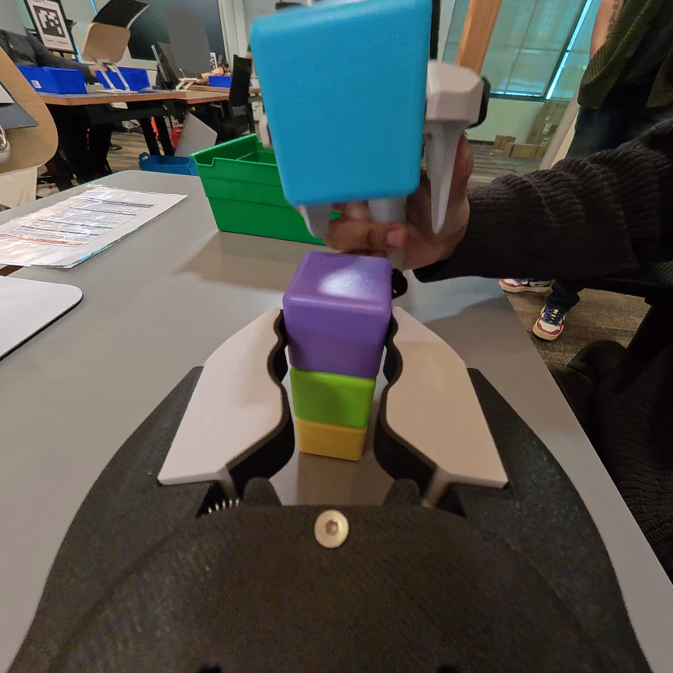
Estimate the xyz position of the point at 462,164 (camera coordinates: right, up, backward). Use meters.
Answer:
(0.068, 0.093, -0.152)

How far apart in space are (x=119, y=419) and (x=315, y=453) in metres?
0.14

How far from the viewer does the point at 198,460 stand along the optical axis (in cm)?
6.5

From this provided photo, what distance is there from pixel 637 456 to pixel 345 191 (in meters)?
0.30

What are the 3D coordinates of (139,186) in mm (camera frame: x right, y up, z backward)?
(-401, 304, -574)

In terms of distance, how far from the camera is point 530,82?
14.476 ft

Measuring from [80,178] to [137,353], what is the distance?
293.3cm

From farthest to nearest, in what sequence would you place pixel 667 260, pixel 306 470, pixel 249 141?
pixel 249 141 → pixel 667 260 → pixel 306 470

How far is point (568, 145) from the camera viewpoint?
9.269 feet

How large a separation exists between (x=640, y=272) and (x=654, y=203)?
0.291ft

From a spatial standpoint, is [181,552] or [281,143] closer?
[181,552]

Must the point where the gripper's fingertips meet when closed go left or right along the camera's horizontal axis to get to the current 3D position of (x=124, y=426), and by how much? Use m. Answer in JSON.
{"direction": "left", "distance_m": 0.146}

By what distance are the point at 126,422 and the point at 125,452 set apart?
0.552ft

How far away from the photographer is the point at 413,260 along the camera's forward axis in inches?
9.30

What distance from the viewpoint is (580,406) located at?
0.999 feet

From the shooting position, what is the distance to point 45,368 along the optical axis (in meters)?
0.23

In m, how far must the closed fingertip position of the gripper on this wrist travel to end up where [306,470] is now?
0.10

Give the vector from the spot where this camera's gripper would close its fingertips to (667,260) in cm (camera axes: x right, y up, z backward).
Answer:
(33.5, 6.7, -14.0)

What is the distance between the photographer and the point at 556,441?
207mm

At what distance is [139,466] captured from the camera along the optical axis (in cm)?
6.4

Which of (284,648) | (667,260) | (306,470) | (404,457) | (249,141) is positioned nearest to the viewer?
(284,648)

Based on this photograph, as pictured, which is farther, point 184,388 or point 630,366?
point 630,366

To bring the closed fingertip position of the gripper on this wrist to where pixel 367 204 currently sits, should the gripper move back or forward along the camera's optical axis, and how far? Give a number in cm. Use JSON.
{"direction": "forward", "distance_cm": 5.4}

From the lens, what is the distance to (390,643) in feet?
0.13

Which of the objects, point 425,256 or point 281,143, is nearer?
point 281,143

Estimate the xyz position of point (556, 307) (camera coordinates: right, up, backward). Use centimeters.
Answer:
(107.2, 13.9, -137.7)

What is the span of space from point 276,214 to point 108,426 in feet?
1.05
